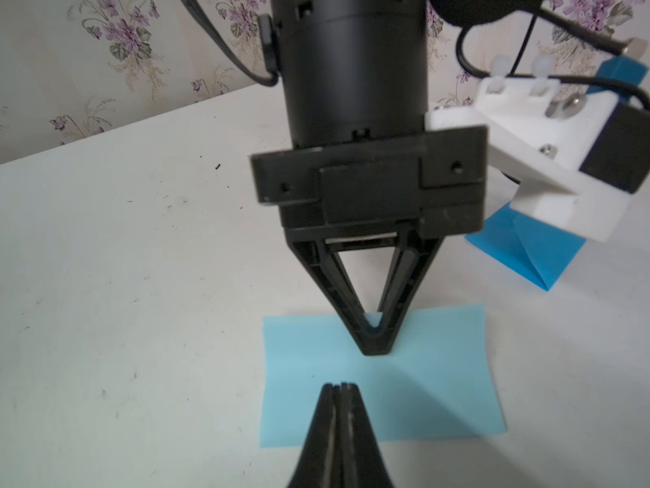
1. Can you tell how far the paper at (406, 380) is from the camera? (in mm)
150 millimeters
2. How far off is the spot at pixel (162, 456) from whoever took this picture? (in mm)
138 millimeters
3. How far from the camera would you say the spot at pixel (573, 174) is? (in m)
0.103 meters
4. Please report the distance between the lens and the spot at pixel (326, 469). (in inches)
2.4 inches
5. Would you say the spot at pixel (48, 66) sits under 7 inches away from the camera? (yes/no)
no
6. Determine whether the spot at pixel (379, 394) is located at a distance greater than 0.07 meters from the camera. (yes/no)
yes
